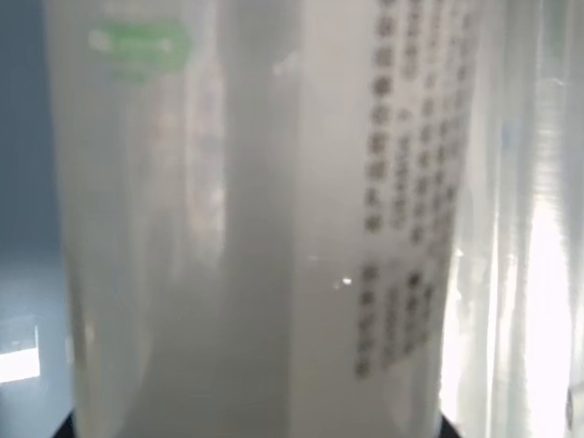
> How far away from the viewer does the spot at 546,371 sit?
172 millimeters
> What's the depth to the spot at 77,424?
83 millimeters
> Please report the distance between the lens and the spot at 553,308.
165 millimeters
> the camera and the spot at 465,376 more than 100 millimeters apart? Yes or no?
yes
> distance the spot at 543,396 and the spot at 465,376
27 millimeters
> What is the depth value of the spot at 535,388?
173 millimeters
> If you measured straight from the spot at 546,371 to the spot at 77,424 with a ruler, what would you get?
139 millimeters
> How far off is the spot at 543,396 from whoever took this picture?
174 millimeters
